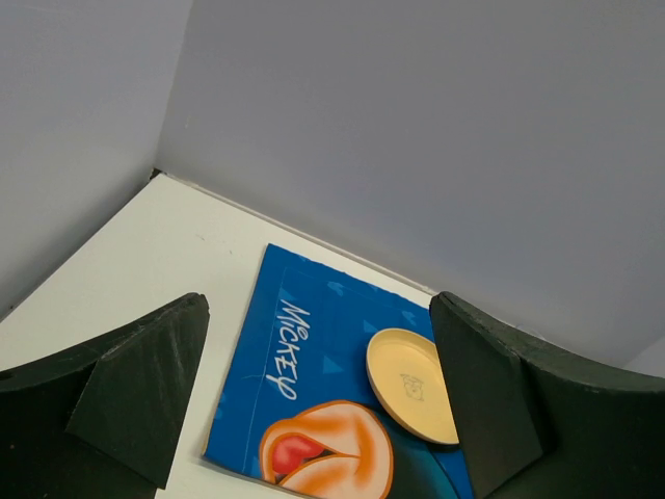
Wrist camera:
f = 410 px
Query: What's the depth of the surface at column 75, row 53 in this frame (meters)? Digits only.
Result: 0.410
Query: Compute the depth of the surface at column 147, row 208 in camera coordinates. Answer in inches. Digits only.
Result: 26.3
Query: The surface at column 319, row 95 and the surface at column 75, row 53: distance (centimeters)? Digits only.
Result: 38.0
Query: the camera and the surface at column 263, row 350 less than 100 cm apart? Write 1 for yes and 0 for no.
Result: 1
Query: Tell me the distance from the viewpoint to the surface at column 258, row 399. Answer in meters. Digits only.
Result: 0.492
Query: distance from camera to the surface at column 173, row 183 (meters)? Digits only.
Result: 0.756
